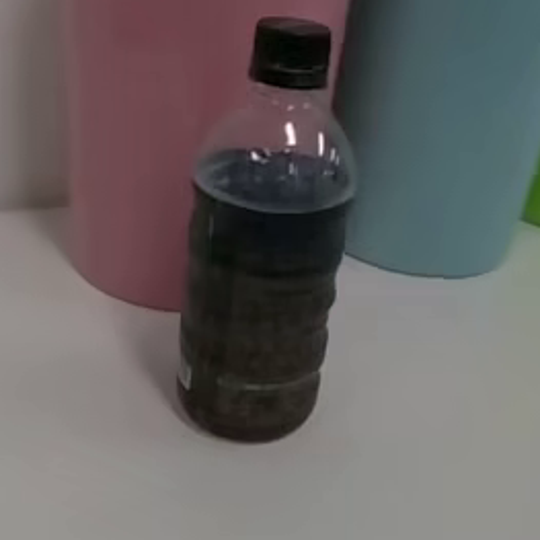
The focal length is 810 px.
**Question:** If the bottle seen at (270, 204) marks the destination, how far should the light blue bin seen at (458, 48) travel left/right, up/down and forward/back as the camera sees it? Round it.
**Answer:** 11 centimeters left; 11 centimeters down; 15 centimeters back

**Question:** Is the bottle more than 10 centimeters in width?
**Answer:** No

